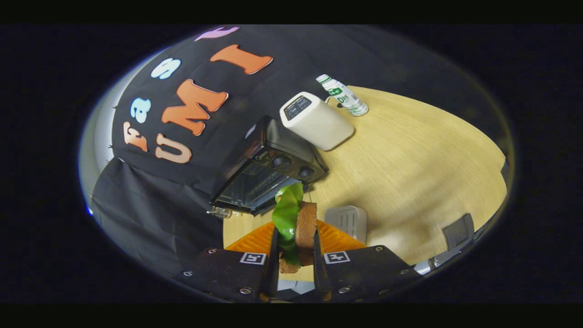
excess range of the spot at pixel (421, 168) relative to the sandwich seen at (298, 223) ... 9cm
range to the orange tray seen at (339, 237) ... 10cm
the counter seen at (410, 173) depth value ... 22cm
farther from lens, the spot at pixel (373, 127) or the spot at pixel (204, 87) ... the spot at pixel (204, 87)
